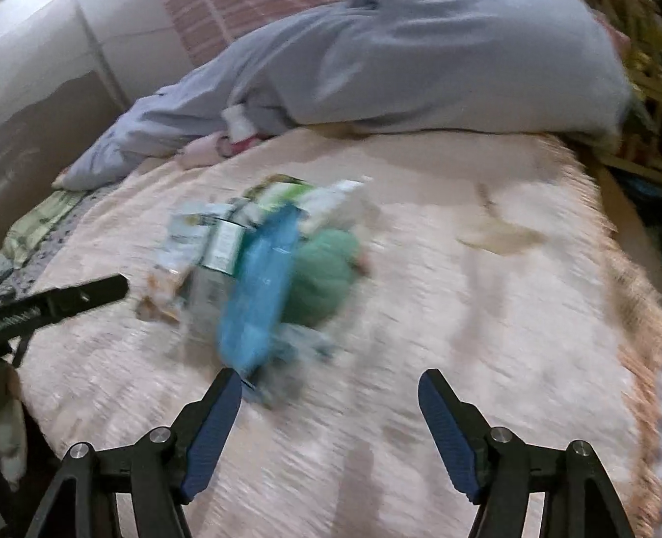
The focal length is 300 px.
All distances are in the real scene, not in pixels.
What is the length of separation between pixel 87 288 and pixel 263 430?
0.490 ft

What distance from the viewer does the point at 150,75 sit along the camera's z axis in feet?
4.47

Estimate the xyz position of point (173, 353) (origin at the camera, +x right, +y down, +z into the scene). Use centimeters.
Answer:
(-14.8, 7.7, 25.1)

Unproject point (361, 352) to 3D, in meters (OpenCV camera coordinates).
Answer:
(0.020, 0.055, 0.193)

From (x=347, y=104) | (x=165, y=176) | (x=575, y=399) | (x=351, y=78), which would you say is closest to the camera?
(x=575, y=399)

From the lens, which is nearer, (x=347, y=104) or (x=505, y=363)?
(x=505, y=363)

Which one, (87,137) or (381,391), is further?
(87,137)

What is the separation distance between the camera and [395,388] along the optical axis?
0.17 metres

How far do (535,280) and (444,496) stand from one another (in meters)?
0.15

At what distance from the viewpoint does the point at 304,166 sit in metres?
0.41

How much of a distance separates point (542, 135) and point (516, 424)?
0.29 m

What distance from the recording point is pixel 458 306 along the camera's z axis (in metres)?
0.19

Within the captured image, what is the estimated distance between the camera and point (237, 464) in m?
0.16

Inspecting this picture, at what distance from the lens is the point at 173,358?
0.807ft

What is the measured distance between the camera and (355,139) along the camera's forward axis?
0.39 metres

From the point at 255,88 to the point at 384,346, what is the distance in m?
0.42

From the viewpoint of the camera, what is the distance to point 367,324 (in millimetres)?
209

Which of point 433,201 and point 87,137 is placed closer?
point 433,201

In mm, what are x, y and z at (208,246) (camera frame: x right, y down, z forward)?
(-82, -16, 192)

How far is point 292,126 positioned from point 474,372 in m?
0.46

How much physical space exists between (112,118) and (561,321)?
2268 millimetres

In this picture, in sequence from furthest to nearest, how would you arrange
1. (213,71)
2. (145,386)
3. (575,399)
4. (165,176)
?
(165,176)
(213,71)
(145,386)
(575,399)

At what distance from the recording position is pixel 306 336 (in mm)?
181
